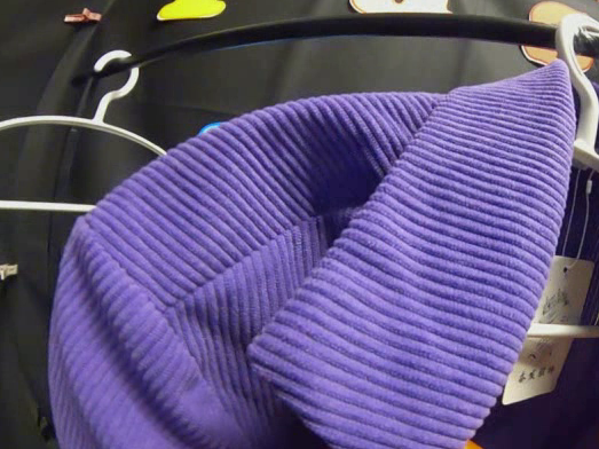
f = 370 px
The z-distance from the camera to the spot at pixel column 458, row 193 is 90 mm.
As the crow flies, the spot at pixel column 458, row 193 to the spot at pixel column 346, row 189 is 38 mm.
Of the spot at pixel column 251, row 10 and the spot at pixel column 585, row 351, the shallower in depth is the spot at pixel column 585, row 351.
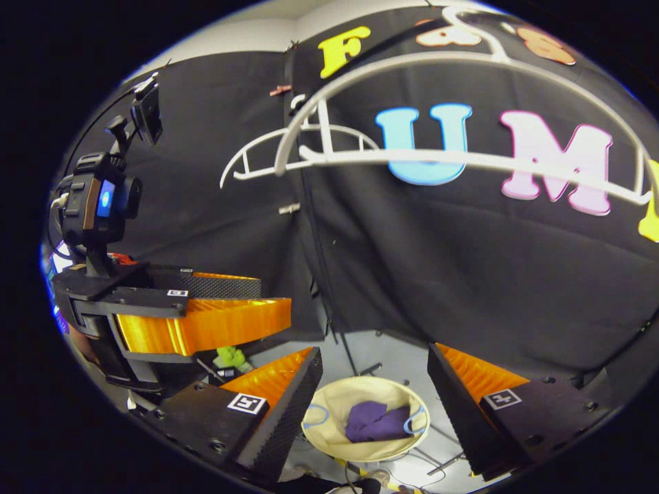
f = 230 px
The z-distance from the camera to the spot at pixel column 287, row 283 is 1084 mm.
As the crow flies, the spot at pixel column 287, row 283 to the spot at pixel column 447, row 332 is 792 mm.
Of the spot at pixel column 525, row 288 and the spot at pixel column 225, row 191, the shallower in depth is the spot at pixel column 525, row 288.
